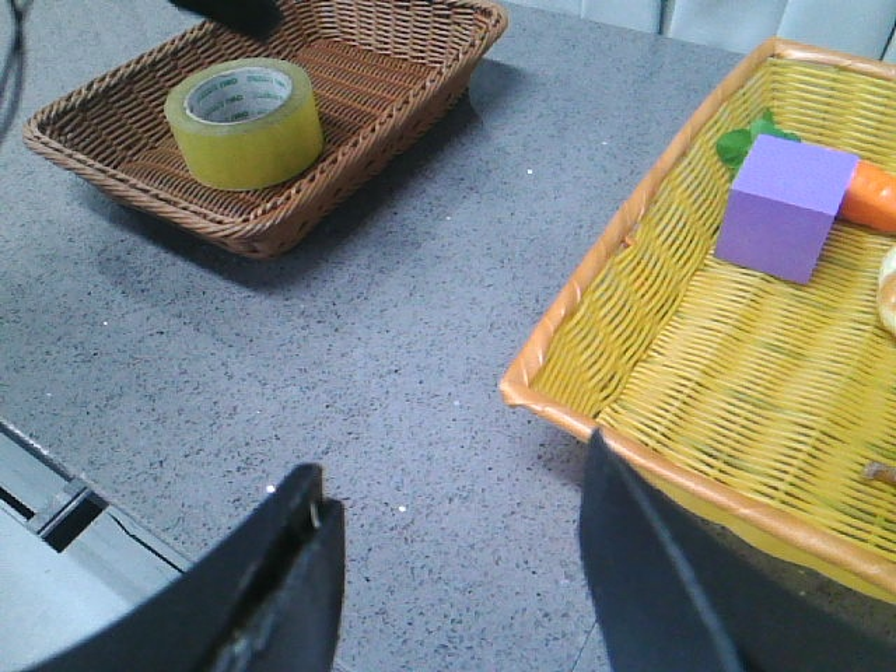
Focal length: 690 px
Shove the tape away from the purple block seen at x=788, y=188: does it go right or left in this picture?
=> left
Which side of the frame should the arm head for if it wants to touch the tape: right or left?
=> left
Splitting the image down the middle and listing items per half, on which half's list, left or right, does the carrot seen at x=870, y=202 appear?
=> right
